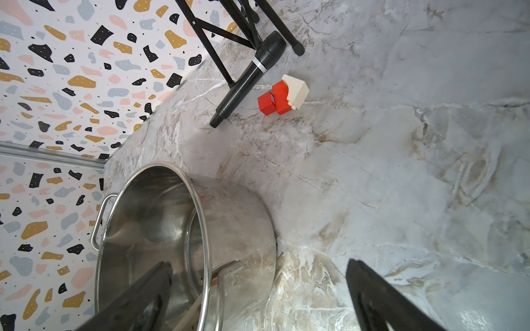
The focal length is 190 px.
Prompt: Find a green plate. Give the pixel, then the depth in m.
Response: not visible

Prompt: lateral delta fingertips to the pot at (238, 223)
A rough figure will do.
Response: 0.03 metres to the left

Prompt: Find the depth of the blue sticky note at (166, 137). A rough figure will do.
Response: not in the image

